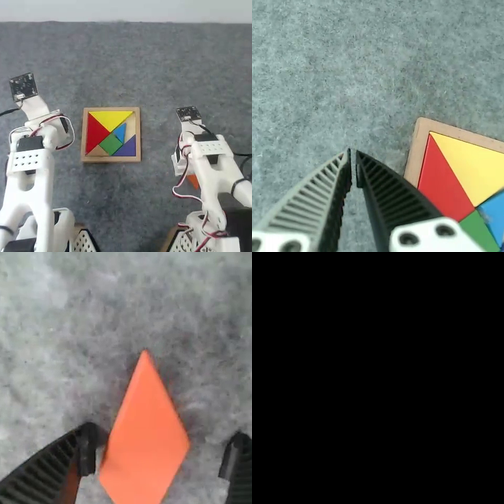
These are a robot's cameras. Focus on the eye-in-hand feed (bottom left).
**Tell me the distance between the camera and the orange parallelogram near <145, 443>.**
Somewhere near 10.7 cm.

**If I drew a straight line from the spot at <56, 261> to the orange parallelogram near <145, 443>, how long would it be?**
6.2 cm

**Measure the spot at <154, 436> to the spot at <102, 372>, straight line.**
Roughly 2.7 cm in a straight line.

**Estimate the distance between the camera and the spot at <175, 345>.**
I'd estimate 10.2 cm.

